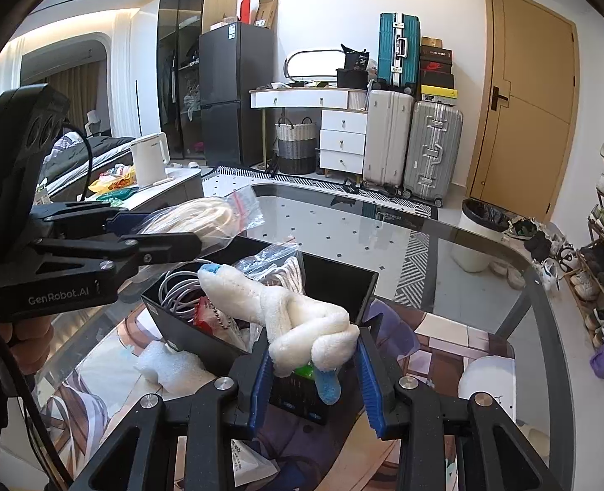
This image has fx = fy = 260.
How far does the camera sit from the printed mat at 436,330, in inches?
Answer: About 9.7 inches.
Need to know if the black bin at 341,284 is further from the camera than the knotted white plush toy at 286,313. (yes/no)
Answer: Yes.
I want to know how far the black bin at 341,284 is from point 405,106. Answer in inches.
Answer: About 65.2 inches.
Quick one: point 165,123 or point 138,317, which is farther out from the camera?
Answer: Point 165,123.
